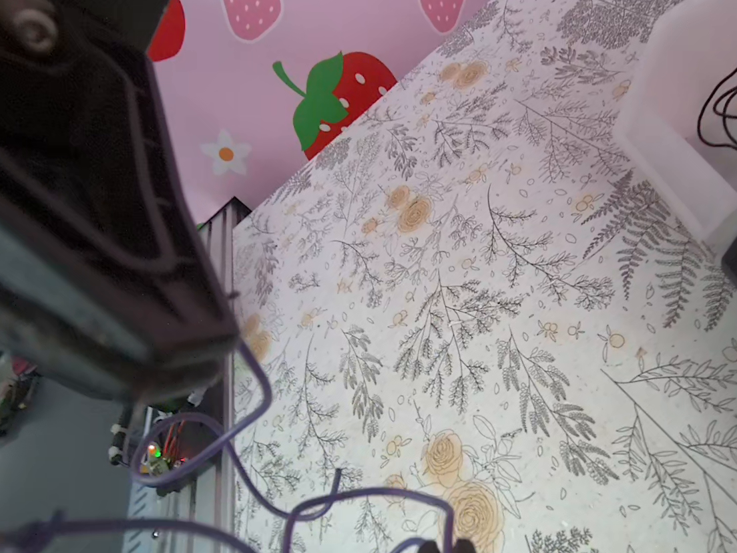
Next, the distance between the point at (701, 41) and the point at (636, 449). A rough figure will do. -> A string stretched from the point at (701, 41) to the point at (636, 449) would measure 216 mm.
From the camera, how far is the point at (636, 449)? A rough figure will do. -> The distance from the camera to the point at (636, 449) is 200 mm.
How much distance separates the camera from the point at (434, 259)? A rough figure will do. -> From the viewpoint of this photo, the point at (434, 259) is 374 mm away.
If I'm looking through this camera, how far away is the point at (701, 41)? A rough figure will do. -> Seen from the camera, the point at (701, 41) lies at a depth of 236 mm.
depth from camera for the point at (710, 188)
A rough figure will do. -> The distance from the camera to the point at (710, 188) comes out to 202 mm.
